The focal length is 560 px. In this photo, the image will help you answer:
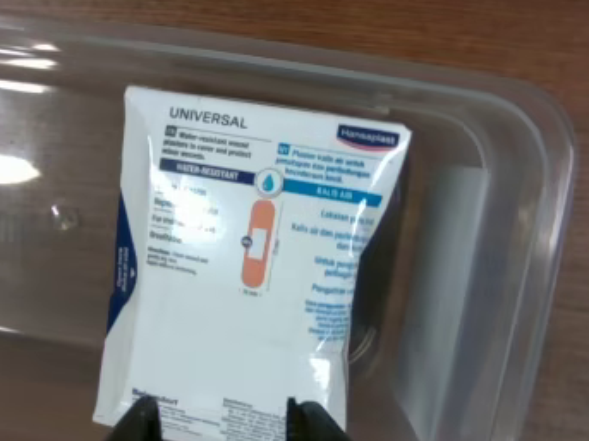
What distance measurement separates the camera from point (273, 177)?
0.159m

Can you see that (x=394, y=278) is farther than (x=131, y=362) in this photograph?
Yes

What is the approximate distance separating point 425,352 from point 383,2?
14.7 cm

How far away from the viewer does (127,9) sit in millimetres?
225

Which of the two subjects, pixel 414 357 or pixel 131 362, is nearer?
pixel 131 362

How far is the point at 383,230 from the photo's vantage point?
239mm

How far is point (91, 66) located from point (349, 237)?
0.459 ft

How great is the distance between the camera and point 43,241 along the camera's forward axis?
237 mm

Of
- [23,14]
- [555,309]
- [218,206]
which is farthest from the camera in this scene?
[555,309]

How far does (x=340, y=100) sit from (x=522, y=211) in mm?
88

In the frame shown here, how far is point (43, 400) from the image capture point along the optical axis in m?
0.247

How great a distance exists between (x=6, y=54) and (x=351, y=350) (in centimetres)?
19.6

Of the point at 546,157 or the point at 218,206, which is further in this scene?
the point at 546,157

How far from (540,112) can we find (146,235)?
16.5 centimetres

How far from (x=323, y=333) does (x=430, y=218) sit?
0.093 meters

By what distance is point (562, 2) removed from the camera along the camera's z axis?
228mm

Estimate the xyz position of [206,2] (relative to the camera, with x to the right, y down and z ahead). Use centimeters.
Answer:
(-3.6, -8.9, 22.6)

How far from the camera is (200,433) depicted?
17.7cm

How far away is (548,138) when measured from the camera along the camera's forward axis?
0.770 feet

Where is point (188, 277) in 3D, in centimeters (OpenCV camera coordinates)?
(-3.2, 1.7, 16.5)

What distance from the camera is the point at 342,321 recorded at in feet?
0.549

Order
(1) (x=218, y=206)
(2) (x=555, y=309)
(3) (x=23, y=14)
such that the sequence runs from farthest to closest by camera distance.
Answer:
(2) (x=555, y=309) → (3) (x=23, y=14) → (1) (x=218, y=206)

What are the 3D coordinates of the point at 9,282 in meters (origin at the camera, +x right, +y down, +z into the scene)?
(-0.129, 0.028, 0.239)
